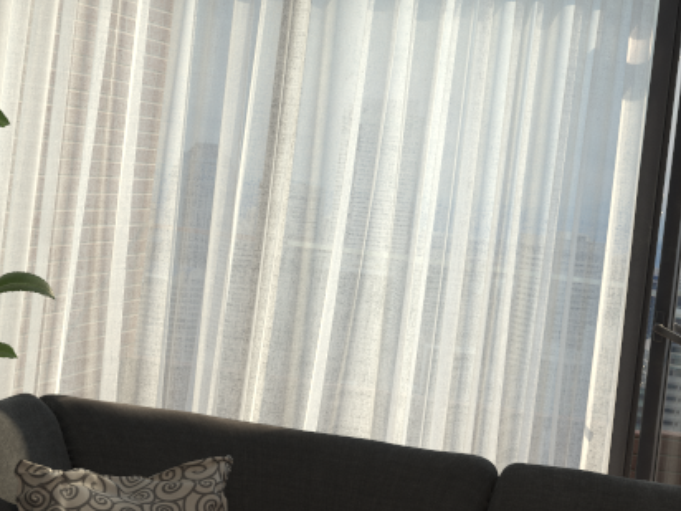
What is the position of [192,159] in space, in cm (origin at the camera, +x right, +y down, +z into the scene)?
(-44, -29, 454)

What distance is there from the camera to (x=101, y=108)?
15.1 ft

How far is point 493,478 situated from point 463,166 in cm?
165

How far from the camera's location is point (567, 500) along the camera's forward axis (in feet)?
8.89

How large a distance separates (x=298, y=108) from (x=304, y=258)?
0.45m

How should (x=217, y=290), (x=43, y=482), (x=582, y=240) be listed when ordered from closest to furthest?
(x=43, y=482)
(x=582, y=240)
(x=217, y=290)

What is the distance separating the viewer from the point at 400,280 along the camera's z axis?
4344 mm

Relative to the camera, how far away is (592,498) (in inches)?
107

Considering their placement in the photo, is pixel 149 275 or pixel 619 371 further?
pixel 149 275

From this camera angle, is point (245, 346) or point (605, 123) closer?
point (605, 123)

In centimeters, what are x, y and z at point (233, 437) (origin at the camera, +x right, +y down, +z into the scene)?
(-20, 35, 292)

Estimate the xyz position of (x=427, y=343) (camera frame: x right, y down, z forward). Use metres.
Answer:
(0.26, 0.26, 4.38)

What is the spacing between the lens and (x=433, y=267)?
436 cm

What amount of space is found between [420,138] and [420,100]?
112 millimetres

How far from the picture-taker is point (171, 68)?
4.63 meters

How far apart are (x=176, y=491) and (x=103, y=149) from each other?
82.4 inches

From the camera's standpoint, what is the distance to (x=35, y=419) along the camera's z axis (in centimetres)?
293

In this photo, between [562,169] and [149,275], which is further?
[149,275]

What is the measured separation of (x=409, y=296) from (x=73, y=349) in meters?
1.06

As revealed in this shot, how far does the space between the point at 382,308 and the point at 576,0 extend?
3.59ft

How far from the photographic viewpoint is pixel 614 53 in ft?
13.7

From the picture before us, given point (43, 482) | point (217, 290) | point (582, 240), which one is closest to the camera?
point (43, 482)

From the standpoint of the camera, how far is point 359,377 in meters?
4.54
